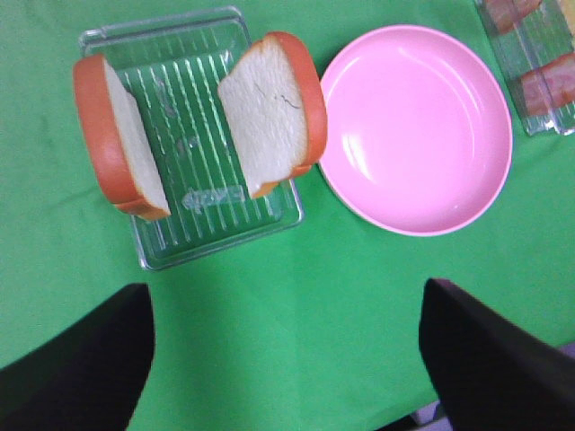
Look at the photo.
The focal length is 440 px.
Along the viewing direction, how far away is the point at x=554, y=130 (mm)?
482 mm
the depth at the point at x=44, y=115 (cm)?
37.3 cm
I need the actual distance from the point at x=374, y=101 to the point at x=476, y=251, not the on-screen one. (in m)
0.187 m
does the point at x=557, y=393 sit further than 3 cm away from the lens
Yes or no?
yes
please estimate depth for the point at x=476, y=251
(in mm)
459 mm
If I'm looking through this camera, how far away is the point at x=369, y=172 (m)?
0.434 m
